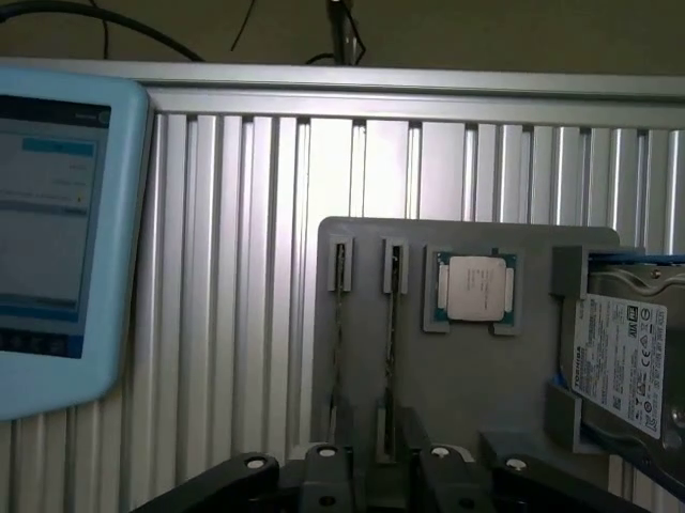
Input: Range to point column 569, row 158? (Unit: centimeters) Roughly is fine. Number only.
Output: 30
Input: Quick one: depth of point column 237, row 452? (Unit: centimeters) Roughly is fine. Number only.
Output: 30
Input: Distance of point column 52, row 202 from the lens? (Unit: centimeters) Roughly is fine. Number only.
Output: 27
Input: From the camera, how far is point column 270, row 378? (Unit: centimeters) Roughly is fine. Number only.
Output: 30
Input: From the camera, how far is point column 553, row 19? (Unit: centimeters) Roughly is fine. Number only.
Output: 117
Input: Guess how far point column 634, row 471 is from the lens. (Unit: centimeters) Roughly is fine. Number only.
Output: 30
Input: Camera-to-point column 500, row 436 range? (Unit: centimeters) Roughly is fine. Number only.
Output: 28
